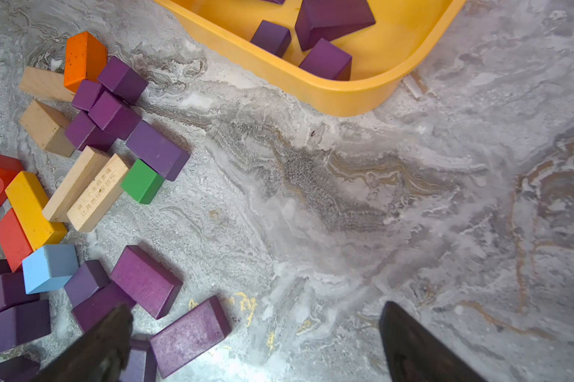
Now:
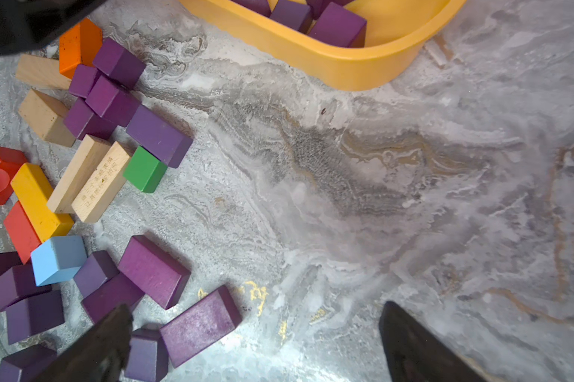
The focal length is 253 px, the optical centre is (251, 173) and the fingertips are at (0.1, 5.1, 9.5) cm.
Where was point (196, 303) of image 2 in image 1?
[187, 313]
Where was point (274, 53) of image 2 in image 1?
[269, 79]
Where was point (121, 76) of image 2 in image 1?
[124, 92]
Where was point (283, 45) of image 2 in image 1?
[276, 73]
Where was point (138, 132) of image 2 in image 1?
[137, 145]
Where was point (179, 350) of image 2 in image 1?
[168, 360]
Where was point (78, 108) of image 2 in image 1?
[80, 120]
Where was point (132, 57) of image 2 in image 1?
[135, 75]
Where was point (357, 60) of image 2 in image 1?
[343, 91]
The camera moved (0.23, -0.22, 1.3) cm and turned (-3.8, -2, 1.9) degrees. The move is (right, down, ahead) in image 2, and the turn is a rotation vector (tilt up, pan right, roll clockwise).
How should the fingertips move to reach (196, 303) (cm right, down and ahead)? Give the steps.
Same point in image 1: (187, 313)
Lens distortion: small, but non-square pixels can throw off triangulation
Depth by eye ~ 19.1 cm
Right of the camera ~ -4.1 cm
Down from the camera ~ 9.2 cm
From the fingertips = (right, down, depth) - fingertips = (-4.1, 9.2, 19.1) - (0.1, 5.1, 9.5) = (-4.2, 4.1, 9.6) cm
Between the fingers? no
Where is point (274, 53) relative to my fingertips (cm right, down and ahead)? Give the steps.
Same point in image 1: (269, 79)
Lens distortion: small
With the camera's turn undone = (269, 79) rotated by (3.8, 2, -1.9) degrees = (275, 58)
Parallax in y = 58 - 53 = 5 px, too small to triangulate
Depth by eye ~ 19.5 cm
Right of the camera ~ 1.8 cm
Down from the camera ~ -8.7 cm
From the fingertips = (right, down, depth) - fingertips = (1.8, -8.7, 19.5) - (0.1, 5.1, 9.5) = (1.7, -13.8, 10.0) cm
Between the fingers? no
